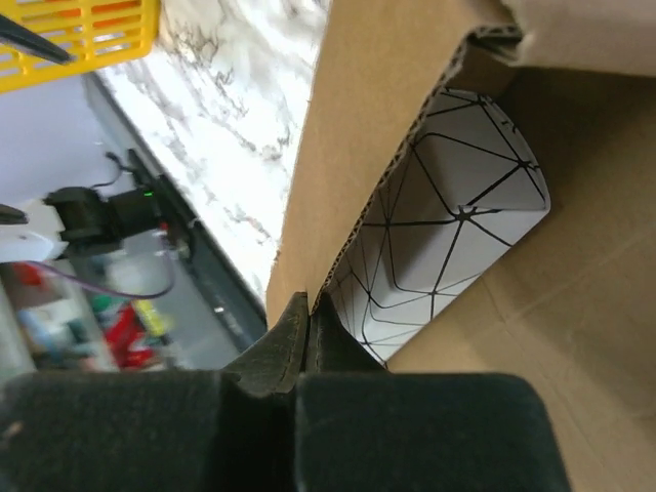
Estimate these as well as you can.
[request] What's the camera's distance to point (610,208), in cm?
[reply] 14.7 centimetres
[request] Is point (578,263) further back in the scene than point (23,215)? Answer yes or no.
[reply] No
[request] Could you work out the distance between point (610,208) and point (578,263), in cm?
[reply] 2.7 centimetres
[request] How far into the scene is point (379,179), counting from the camera, in cm?
[reply] 9.0 centimetres
[request] Of point (95,25) and point (596,253), which is a longer way from the camera?
[reply] Point (95,25)
[request] Distance between point (485,80) and point (379,179) please
I need it in cm.
[reply] 9.8 centimetres
[request] How far off is point (485,80) from whoever took this picture, in cm?
[reply] 15.7 centimetres
